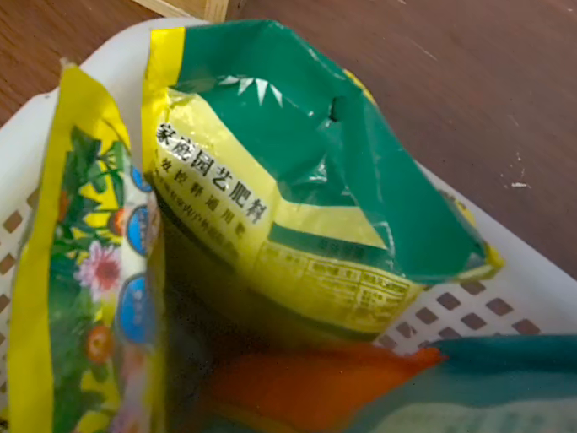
Okay, point (147, 204) versus point (350, 225): which one's closer to the camera? point (147, 204)
At what distance from the camera does point (388, 19) appear? [cm] 38.1
How far from point (361, 180) is point (147, 204)? [cm] 5.9
Determine whether point (349, 265) is located at a distance greater than 30 cm from the camera. (yes/no) no
the depth at point (361, 180)? [cm] 16.2
Find the depth of point (430, 263). [cm] 15.4
Looking at this photo, what's the depth of point (120, 182)? [cm] 13.2
